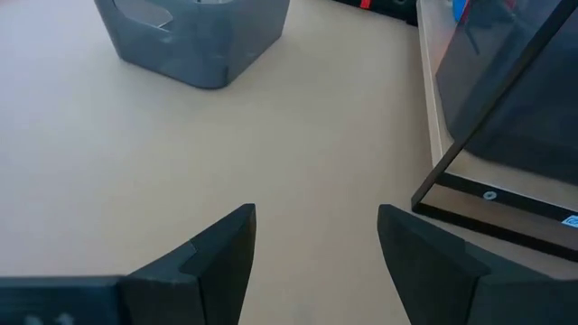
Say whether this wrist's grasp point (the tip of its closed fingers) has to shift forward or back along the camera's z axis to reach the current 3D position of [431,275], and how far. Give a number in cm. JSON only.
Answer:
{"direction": "back", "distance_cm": 3.6}

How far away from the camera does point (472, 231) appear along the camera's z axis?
218 mm

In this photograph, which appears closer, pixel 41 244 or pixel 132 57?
pixel 41 244

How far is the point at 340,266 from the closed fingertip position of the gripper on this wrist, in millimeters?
89

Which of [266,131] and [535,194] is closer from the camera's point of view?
[535,194]

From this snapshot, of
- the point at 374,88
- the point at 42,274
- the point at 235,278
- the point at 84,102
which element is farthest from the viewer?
the point at 374,88

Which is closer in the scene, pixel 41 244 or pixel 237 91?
pixel 41 244

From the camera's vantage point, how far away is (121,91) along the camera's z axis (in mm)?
257

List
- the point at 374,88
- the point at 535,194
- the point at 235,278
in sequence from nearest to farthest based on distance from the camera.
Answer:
the point at 235,278 < the point at 535,194 < the point at 374,88

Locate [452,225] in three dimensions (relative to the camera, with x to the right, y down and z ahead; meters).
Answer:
(0.120, 0.045, 0.218)

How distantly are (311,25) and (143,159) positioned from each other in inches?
12.13

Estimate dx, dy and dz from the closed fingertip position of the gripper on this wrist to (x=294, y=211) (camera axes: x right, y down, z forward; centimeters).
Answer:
(-0.8, 1.3, 9.5)

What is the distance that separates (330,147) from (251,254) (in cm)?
17.0

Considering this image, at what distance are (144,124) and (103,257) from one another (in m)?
0.11

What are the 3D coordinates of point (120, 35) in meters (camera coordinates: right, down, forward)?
(-0.155, -0.118, 0.263)

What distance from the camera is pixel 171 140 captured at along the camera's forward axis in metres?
0.23

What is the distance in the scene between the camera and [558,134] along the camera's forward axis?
175 mm

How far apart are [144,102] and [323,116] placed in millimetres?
160

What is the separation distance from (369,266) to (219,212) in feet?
0.34

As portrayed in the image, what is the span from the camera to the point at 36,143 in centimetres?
20.5

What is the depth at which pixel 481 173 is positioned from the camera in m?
0.19

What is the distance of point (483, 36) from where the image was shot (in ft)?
0.63

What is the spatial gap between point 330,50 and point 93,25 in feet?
0.90

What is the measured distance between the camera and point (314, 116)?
0.913 feet

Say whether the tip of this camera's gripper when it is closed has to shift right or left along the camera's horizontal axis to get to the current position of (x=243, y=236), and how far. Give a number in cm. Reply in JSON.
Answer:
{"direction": "left", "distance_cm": 2.4}

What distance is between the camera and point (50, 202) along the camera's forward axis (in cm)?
17.9

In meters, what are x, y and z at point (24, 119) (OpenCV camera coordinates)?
(-0.201, -0.035, 0.218)
